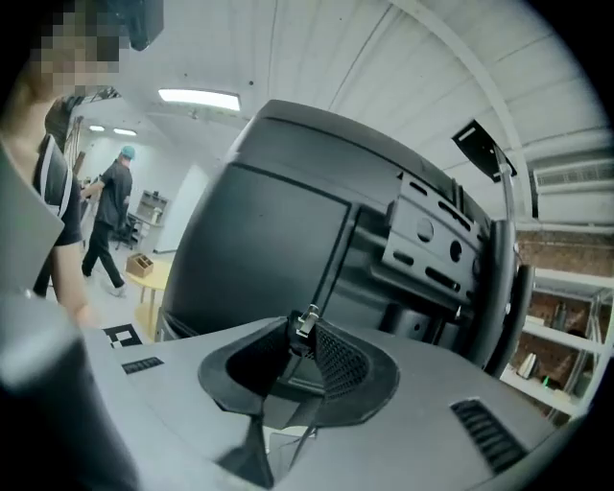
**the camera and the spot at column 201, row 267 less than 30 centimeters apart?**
Yes.

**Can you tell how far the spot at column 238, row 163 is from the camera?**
24 centimeters or so.

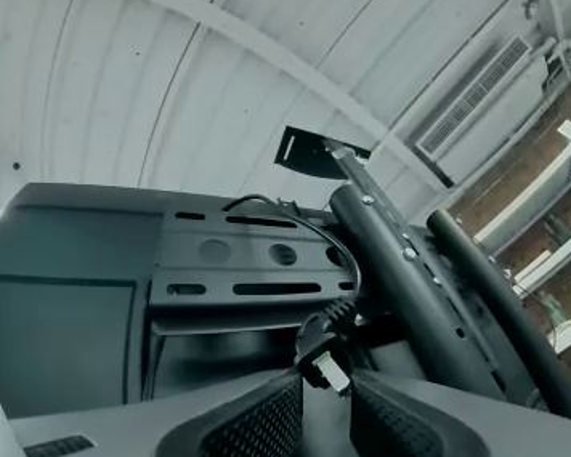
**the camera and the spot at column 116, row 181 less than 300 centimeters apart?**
Yes.

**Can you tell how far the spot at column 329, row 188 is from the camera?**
210 centimeters or so.

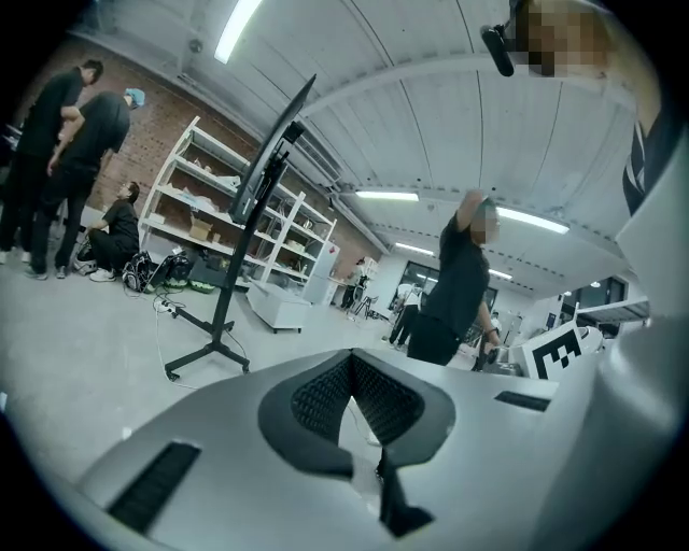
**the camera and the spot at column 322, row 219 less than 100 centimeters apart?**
No.

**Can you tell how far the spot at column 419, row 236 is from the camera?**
440 centimeters or so.

